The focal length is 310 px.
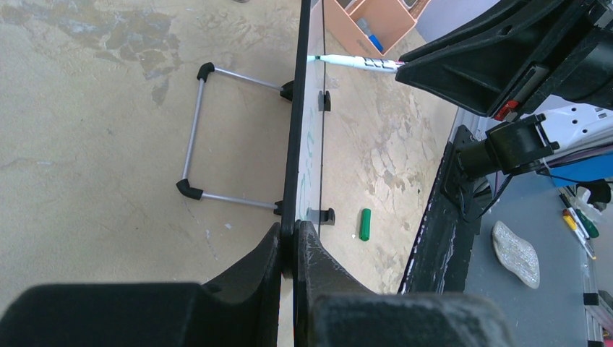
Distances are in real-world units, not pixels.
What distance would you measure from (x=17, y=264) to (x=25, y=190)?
0.05 meters

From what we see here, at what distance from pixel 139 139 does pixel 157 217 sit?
7.6cm

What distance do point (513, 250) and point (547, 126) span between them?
227mm

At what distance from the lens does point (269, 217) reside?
33.7 cm

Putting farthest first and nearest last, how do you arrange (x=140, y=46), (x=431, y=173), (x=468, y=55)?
(x=431, y=173) > (x=140, y=46) > (x=468, y=55)

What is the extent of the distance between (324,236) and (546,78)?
10.12 inches

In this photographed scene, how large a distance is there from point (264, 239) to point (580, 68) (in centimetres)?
24.4

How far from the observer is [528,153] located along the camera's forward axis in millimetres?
468

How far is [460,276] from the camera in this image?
479 mm

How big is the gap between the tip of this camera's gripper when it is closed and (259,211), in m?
0.19

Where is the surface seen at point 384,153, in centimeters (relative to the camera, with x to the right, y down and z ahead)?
(11.5, -3.6, 48.6)

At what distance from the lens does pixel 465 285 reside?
483 mm

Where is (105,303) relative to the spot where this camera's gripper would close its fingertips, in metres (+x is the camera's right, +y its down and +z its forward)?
(-0.015, -0.011, -0.115)

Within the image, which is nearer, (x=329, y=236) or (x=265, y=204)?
(x=265, y=204)

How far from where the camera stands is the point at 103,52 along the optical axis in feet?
0.96

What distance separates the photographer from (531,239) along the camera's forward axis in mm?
666

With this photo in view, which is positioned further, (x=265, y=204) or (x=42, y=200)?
(x=265, y=204)

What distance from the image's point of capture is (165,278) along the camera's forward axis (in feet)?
0.86

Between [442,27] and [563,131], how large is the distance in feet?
1.27

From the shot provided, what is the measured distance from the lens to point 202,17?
1.217ft

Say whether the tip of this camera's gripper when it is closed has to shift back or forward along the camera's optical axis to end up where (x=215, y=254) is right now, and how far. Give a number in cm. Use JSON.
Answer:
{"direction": "forward", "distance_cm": 14.4}

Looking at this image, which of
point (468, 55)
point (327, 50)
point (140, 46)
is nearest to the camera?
point (468, 55)

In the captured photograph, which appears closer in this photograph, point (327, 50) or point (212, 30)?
point (212, 30)

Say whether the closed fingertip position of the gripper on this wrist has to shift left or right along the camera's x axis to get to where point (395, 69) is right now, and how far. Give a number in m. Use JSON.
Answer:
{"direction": "right", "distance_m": 0.078}

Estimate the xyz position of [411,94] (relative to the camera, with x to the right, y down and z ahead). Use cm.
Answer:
(19.1, -15.6, 58.9)

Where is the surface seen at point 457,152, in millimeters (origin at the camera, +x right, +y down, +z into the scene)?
(278, -47, 588)

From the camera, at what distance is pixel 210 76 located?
353 mm
